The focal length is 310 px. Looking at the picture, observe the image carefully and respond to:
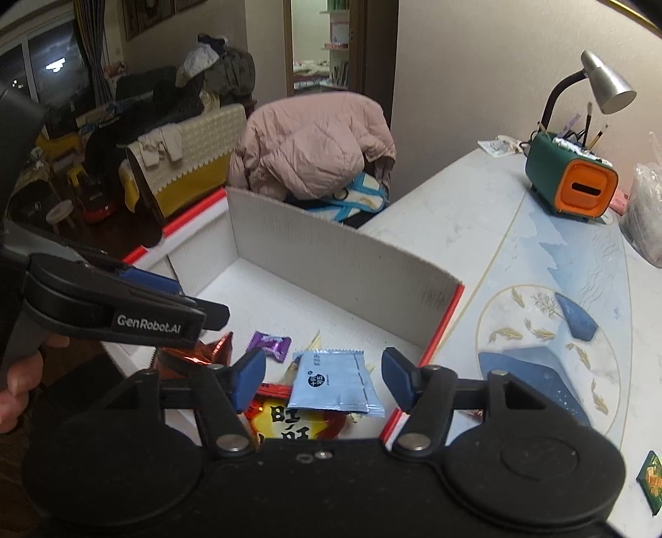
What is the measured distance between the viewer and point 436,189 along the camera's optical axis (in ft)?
1.780

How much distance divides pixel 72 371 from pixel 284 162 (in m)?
0.854

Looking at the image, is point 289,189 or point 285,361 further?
point 289,189

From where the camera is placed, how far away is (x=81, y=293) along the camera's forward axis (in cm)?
8.2

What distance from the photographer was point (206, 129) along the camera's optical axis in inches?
56.79

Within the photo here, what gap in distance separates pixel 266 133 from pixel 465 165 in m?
0.622

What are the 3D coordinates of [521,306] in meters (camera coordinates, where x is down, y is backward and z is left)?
(0.032, -0.349, -0.261)

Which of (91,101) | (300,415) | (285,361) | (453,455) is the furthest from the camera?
(91,101)

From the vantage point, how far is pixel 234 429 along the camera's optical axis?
0.061m

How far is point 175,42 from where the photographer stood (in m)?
1.736

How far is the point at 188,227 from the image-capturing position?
305 mm

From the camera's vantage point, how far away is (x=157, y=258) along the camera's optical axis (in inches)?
11.16

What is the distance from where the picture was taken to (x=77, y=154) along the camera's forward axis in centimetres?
260.8

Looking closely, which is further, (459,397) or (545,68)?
(545,68)

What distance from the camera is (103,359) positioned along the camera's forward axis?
59.5cm

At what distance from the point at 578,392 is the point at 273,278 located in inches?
16.17

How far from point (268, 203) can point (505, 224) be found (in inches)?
16.16

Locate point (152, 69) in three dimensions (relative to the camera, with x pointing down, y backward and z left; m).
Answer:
(-2.109, -2.153, 1.718)

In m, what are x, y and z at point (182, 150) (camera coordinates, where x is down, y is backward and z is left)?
(-0.696, -1.396, 0.750)

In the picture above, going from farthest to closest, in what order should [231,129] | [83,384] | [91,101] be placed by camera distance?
[91,101], [231,129], [83,384]

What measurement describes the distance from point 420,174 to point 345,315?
1.107 m

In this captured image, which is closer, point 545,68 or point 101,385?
point 101,385

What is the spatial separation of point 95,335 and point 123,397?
3.7 centimetres
